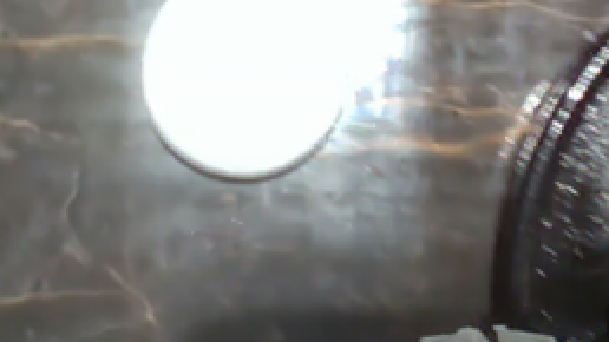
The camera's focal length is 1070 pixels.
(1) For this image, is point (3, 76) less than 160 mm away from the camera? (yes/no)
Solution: no
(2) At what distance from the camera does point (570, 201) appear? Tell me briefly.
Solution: About 325 mm from the camera.
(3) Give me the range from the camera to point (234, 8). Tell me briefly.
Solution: Close to 313 mm.
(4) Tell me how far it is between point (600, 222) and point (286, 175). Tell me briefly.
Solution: Around 97 mm, point to point.
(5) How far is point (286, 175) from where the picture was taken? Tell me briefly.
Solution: Depth: 338 mm.
